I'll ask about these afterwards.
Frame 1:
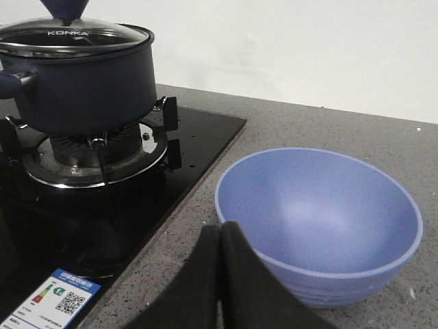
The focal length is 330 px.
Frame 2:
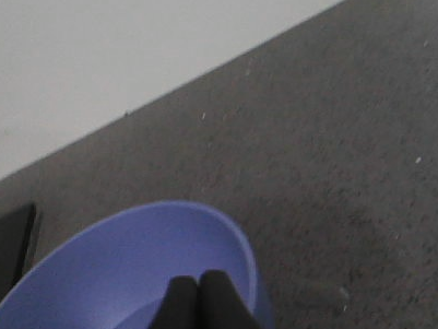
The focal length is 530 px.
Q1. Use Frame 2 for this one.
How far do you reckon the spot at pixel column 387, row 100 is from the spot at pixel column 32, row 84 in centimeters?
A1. 36.7 cm

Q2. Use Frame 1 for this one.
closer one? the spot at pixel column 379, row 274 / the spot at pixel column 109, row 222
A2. the spot at pixel column 379, row 274

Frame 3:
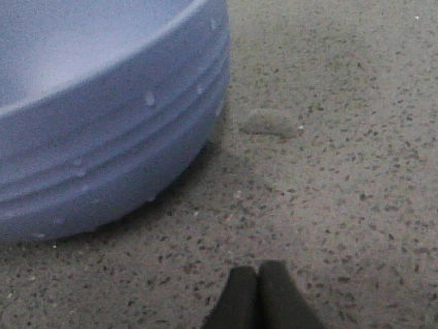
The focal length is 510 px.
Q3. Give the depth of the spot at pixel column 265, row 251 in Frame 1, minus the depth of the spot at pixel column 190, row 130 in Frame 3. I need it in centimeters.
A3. 12.6 cm

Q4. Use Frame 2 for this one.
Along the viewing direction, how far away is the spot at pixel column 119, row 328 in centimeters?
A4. 30.1 cm

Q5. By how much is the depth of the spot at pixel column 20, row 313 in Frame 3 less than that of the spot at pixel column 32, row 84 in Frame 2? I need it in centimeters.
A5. 39.0 cm

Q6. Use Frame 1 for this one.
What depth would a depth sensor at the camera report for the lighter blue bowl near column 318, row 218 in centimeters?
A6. 31.7 cm

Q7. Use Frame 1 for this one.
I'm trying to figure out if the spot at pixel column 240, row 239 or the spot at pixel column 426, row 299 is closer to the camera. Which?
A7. the spot at pixel column 240, row 239

